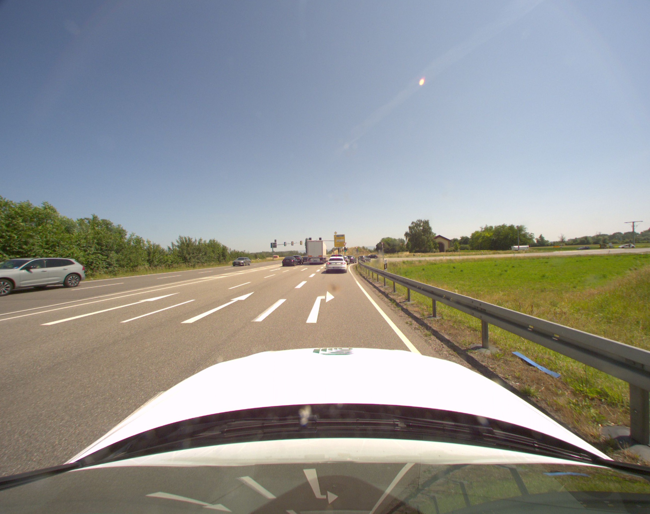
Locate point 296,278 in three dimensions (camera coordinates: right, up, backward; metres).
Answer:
(-2.26, -1.55, -16.58)

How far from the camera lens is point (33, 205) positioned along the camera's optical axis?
18035mm

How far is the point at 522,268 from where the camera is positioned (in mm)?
38308

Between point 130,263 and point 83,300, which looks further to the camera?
point 130,263

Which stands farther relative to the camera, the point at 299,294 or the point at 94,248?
the point at 94,248

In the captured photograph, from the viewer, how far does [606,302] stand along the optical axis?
10069 mm

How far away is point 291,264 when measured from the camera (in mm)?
35930

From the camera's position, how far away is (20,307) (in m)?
8.01

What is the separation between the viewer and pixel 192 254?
3634cm

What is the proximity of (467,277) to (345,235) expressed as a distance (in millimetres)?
33902

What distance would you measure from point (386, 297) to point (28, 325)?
31.6ft

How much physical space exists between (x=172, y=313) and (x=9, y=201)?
21139 mm

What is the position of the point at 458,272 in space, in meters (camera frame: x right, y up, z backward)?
(18.67, -2.48, -35.16)

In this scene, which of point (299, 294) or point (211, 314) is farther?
point (299, 294)

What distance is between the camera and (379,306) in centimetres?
732

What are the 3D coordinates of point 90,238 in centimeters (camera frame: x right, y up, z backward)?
(-2042, 143, -2078)

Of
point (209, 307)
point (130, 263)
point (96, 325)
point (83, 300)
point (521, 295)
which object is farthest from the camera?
point (130, 263)

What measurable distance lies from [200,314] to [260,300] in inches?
87.4

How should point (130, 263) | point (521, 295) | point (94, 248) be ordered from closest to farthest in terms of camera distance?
point (521, 295) → point (94, 248) → point (130, 263)

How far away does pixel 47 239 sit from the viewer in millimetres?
17995

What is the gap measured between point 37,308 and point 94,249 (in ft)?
59.2

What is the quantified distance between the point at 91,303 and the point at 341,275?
13623mm

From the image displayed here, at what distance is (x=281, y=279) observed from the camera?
16096 millimetres
